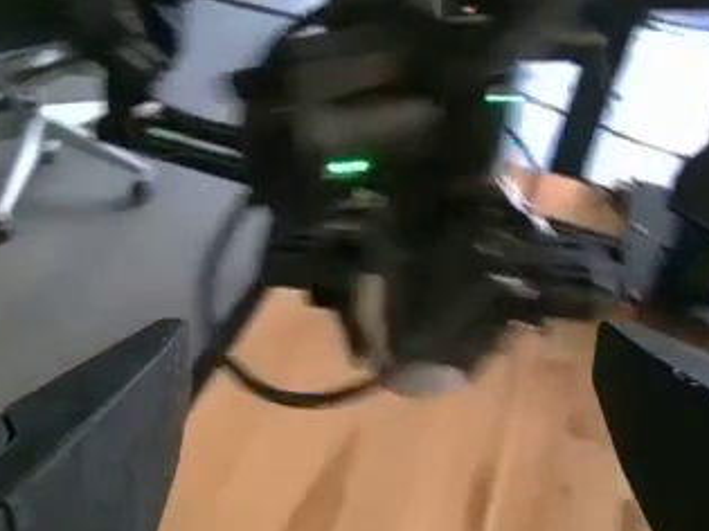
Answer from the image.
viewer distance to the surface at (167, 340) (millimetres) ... 95
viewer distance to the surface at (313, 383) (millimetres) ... 592
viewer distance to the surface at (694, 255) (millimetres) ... 668
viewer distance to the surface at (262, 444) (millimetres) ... 545
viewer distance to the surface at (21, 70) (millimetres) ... 1875
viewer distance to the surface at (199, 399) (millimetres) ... 568
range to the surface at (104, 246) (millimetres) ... 1945
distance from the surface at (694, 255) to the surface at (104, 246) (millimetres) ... 1611
